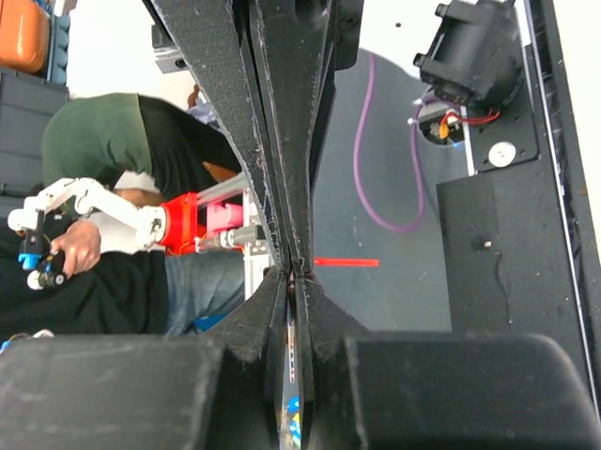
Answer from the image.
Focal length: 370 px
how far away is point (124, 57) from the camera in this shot 218.3 centimetres.
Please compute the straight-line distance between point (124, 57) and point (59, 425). 258.8 centimetres.
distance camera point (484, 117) 44.1 centimetres.
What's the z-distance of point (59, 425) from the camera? 2.8 centimetres.
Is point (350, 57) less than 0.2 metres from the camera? Yes.
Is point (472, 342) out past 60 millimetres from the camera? No.
